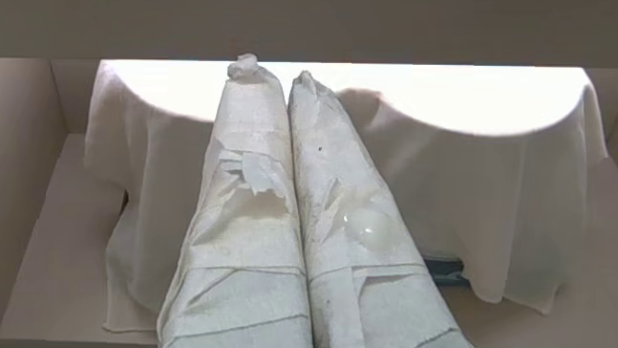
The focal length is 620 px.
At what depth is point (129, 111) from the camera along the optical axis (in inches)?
25.51

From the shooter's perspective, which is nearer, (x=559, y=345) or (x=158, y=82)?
(x=158, y=82)

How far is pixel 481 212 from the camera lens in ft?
2.182

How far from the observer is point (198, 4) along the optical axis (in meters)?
0.388

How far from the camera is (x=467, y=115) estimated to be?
63.1cm

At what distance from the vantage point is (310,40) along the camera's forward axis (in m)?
0.417

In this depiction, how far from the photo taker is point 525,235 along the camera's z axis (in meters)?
0.694

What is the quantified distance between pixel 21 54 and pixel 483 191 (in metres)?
0.457

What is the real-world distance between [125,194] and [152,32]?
0.474 m

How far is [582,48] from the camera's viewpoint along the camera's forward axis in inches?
17.21

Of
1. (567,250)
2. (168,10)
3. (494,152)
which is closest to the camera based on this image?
(168,10)

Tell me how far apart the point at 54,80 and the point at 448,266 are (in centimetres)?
59.3

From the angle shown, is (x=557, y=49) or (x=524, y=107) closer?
(x=557, y=49)

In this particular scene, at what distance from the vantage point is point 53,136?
0.856m

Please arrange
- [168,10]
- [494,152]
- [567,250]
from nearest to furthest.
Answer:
1. [168,10]
2. [494,152]
3. [567,250]

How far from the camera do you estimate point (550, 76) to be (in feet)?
2.233

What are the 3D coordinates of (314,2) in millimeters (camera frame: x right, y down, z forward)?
(3, -110, 394)

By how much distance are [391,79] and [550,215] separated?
0.226 m

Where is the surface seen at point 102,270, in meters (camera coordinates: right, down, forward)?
(-0.263, 0.122, 0.768)

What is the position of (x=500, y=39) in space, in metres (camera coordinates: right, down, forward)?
(0.126, -0.091, 0.426)

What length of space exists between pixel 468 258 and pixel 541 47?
0.323m

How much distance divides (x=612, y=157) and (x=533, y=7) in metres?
0.667

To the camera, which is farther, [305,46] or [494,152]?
[494,152]
